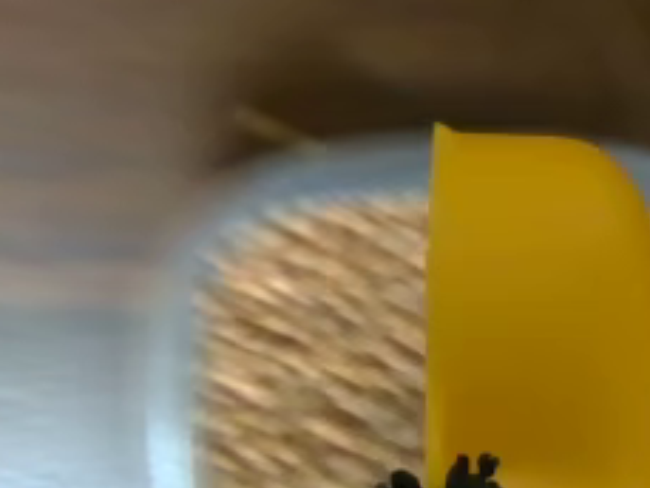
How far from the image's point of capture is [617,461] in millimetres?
106

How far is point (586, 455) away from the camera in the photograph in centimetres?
10.6

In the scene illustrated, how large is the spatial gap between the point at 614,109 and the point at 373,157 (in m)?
0.117

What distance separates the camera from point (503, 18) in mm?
279

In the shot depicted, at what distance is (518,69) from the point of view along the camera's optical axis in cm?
28.4

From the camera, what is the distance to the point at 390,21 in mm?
274

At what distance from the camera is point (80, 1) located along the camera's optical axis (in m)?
0.259

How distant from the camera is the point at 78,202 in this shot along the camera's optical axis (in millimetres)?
271

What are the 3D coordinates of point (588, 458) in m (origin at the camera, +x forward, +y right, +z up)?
(0.106, 0.031, -0.025)

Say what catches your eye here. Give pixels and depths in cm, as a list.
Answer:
- yellow scoop (546, 339): 10.6 cm

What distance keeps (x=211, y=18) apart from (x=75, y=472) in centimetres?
14.3

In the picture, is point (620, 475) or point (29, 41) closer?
point (620, 475)

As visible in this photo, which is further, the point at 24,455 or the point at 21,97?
the point at 24,455

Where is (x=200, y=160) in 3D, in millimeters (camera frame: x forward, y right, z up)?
(274, -36, 25)

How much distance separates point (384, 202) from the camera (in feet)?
0.702

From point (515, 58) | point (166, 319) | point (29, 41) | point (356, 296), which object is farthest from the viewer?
point (515, 58)

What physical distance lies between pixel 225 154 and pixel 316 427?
3.38 inches

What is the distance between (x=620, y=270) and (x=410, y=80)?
17.7 cm
